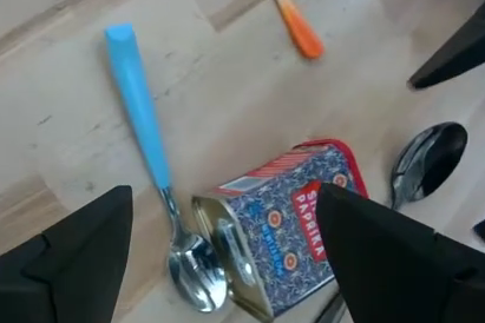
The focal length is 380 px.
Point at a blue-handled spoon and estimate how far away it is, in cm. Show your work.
Pixel: (197, 275)
Edge pixels: (105, 29), (211, 311)
Span in the image = sqrt((211 - 105)^2 + (311 - 29)^2) = 301 px
Actual span ≈ 15.5 cm
Depth = focal length * actual span / span in the image = 380 * 15.5 / 301 = 19.6 cm
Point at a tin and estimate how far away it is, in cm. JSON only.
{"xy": [255, 212], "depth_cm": 17.8}
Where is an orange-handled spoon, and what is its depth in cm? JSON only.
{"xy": [305, 39], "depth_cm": 25.0}
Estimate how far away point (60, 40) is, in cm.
19.3
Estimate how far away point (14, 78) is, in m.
0.18
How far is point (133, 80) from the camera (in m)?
0.19
